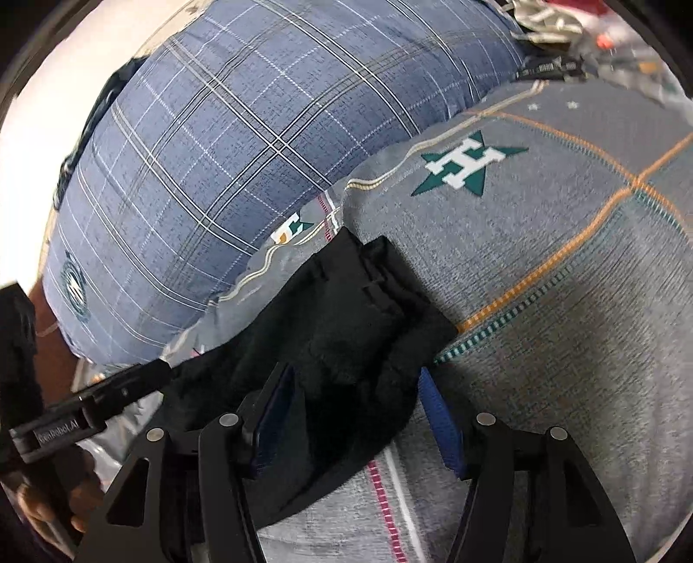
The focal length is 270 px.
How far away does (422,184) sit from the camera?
209mm

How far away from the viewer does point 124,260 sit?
13.92 inches

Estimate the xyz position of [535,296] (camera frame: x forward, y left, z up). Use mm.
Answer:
(112, -92, 1)

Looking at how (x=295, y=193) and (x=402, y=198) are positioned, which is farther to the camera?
(x=295, y=193)

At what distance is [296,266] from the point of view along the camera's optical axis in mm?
252

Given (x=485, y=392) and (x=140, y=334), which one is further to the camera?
(x=140, y=334)

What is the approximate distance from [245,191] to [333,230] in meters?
0.191

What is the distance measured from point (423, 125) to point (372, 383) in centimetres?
36.2

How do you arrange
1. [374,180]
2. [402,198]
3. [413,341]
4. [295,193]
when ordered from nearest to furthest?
[413,341], [402,198], [374,180], [295,193]

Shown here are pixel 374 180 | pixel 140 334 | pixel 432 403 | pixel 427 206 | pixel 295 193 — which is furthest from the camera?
pixel 140 334

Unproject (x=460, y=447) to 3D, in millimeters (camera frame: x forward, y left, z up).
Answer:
(66, -32, -44)

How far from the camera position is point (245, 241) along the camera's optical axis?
15.06 inches

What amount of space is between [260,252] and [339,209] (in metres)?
0.157

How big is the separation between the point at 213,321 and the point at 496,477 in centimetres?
35.3

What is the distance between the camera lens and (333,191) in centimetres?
33.0

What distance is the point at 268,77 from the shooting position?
261 millimetres

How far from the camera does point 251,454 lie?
6.2 cm

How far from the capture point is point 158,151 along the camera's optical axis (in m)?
0.287

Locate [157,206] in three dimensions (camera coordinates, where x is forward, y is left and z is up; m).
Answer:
(0.325, 0.313, 0.148)

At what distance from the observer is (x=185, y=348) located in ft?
1.161

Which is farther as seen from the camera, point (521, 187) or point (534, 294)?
point (521, 187)

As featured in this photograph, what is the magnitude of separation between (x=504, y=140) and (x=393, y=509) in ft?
0.917

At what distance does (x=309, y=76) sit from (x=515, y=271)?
35.0cm
